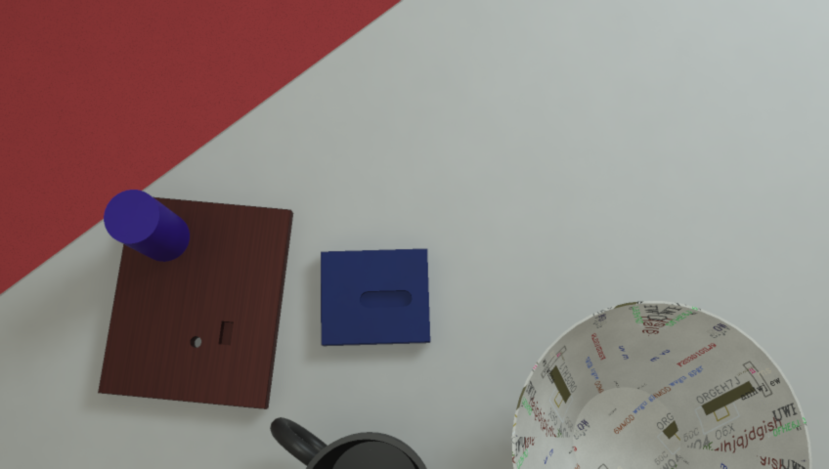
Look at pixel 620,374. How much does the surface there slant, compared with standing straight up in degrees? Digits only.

36

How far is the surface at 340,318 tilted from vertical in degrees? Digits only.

90

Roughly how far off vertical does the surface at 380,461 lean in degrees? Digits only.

90

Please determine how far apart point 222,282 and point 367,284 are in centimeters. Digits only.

9

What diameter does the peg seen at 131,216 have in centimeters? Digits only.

3

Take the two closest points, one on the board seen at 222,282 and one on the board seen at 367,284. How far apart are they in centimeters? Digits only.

2

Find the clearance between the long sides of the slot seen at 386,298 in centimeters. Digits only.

1

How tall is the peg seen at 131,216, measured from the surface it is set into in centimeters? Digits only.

6

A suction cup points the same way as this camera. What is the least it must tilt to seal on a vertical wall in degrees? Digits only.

78

